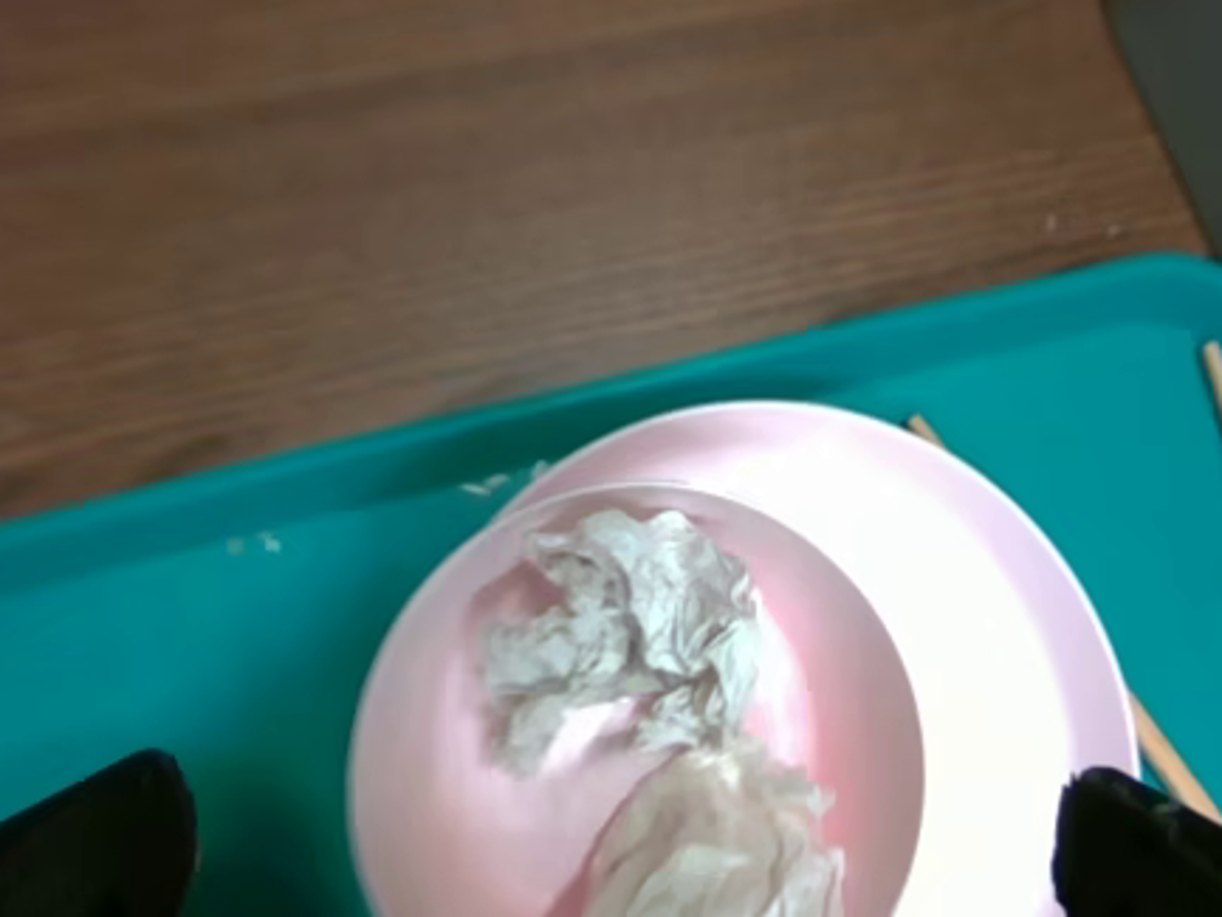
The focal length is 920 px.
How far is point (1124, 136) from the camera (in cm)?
28.3
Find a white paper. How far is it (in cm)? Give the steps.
Position in the image: (712, 912)
Edge pixels: (591, 861), (842, 861)
Size in the image = 842 - 591 = 251 px
Physical size: about 5.7 cm
Distance from the camera = focal length * physical size / size in the image = 920 * 5.7 / 251 = 20.9 cm
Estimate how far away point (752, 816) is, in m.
0.21
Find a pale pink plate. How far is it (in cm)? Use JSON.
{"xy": [472, 833], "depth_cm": 21.6}
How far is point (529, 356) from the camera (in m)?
0.25
